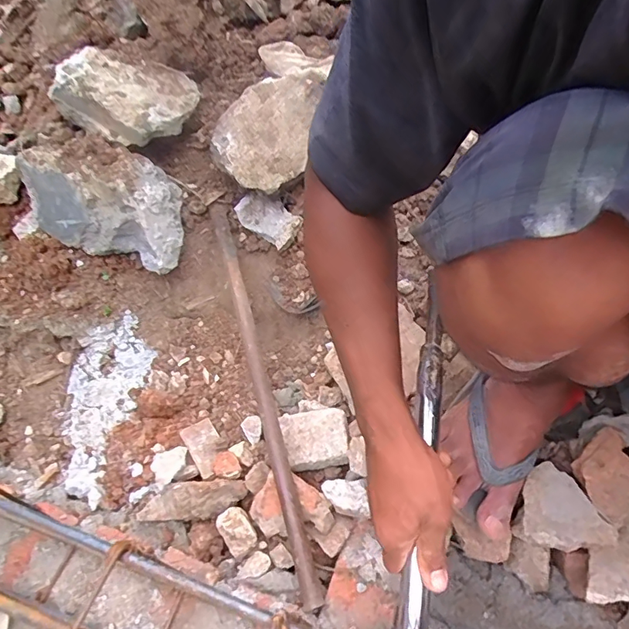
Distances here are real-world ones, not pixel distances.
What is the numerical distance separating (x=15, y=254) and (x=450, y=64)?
72.6 centimetres

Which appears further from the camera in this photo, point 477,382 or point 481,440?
point 477,382

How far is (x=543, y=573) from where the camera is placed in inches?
19.87

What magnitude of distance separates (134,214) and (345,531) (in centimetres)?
49.4

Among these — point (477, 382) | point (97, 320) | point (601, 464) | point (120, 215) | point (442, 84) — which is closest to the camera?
point (442, 84)

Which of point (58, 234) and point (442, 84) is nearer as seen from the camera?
point (442, 84)

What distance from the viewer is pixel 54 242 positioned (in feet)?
2.34

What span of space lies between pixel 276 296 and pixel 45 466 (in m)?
0.42

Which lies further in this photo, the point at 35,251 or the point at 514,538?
the point at 35,251

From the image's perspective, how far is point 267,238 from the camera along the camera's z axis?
0.70m

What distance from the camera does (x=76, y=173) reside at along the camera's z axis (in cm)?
64.7

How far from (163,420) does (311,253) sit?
38.5 centimetres

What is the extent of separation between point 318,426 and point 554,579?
1.023 feet

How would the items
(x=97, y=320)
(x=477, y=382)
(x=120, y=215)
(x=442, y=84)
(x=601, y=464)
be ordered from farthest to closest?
(x=97, y=320)
(x=120, y=215)
(x=477, y=382)
(x=601, y=464)
(x=442, y=84)

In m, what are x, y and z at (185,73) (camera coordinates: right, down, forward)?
(-0.189, -0.352, 0.691)

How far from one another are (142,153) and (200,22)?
0.696 ft

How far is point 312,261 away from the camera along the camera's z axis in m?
0.42

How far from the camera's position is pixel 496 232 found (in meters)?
0.20

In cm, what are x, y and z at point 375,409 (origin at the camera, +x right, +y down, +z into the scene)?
(5.0, 7.8, 39.2)

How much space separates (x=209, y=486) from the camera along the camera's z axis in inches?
23.58

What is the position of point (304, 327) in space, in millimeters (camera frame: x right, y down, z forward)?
(-16, 20, 725)

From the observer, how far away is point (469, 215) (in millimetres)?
222

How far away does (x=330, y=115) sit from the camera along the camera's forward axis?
0.35 metres
